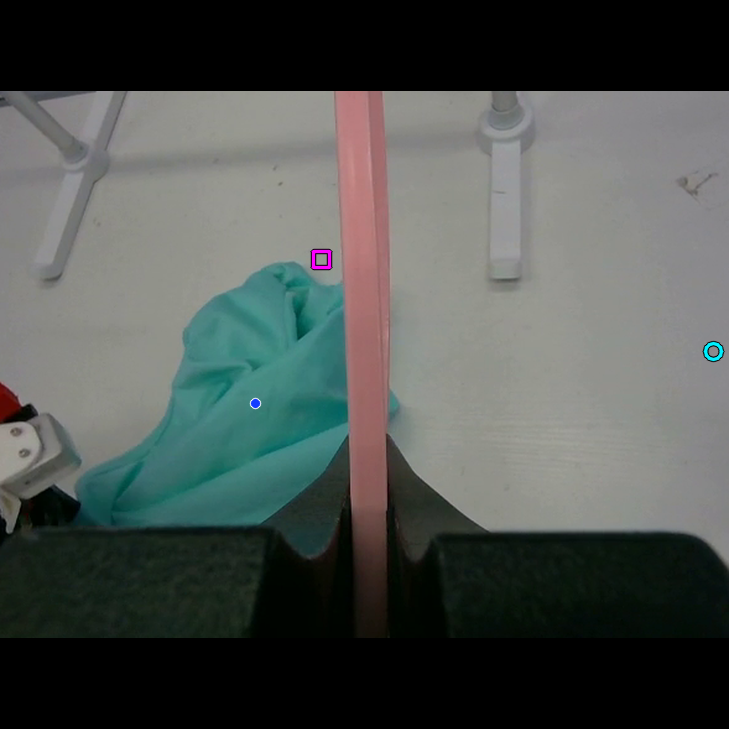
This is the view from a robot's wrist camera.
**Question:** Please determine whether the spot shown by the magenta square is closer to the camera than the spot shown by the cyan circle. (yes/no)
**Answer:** no

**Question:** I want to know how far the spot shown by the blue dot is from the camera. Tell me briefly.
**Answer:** 41.4 cm.

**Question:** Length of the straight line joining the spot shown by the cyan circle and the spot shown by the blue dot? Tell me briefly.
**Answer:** roughly 39.3 cm

